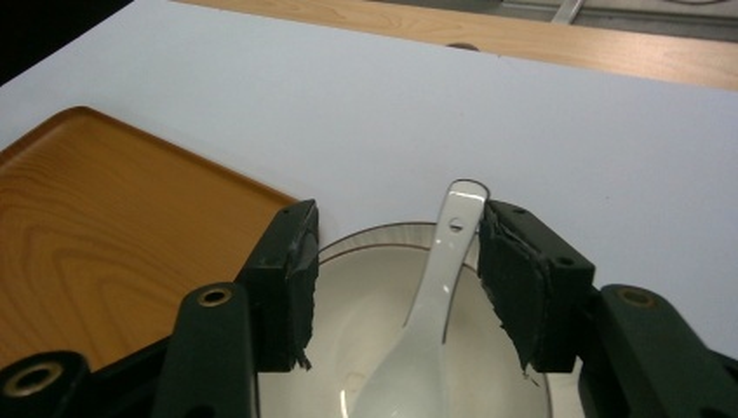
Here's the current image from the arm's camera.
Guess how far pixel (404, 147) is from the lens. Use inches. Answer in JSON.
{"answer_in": 12.2}
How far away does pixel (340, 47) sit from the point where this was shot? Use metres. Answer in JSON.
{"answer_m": 0.415}
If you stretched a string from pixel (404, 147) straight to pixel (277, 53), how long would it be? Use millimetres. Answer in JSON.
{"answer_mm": 221}
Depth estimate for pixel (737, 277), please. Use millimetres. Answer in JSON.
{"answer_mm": 209}
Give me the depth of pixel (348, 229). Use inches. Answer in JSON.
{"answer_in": 10.7}
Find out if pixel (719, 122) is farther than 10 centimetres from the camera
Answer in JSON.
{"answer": true}
